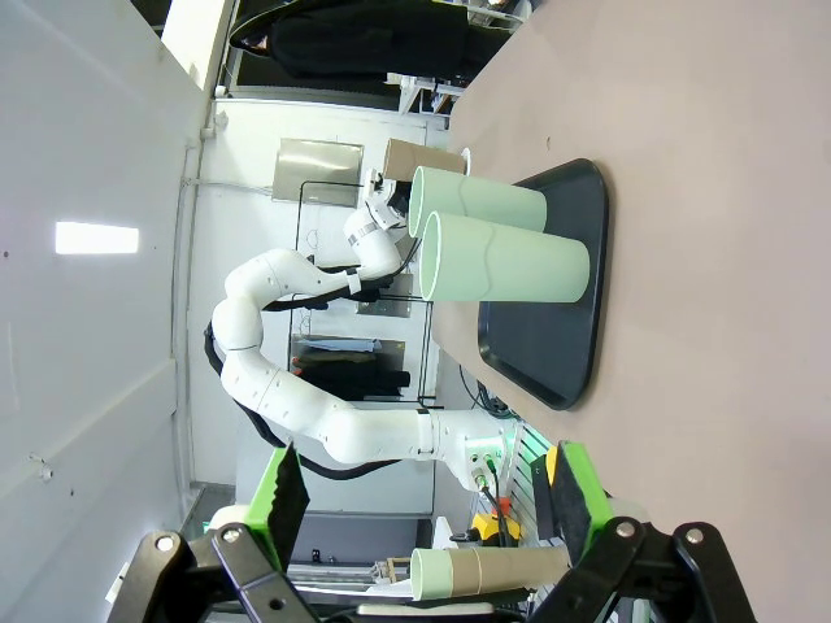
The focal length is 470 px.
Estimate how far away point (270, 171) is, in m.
4.131
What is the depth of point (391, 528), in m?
4.729
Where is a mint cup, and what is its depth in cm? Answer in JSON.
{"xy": [474, 260], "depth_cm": 41.6}
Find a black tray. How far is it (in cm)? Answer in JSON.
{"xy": [538, 344], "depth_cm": 55.9}
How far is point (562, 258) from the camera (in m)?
0.444
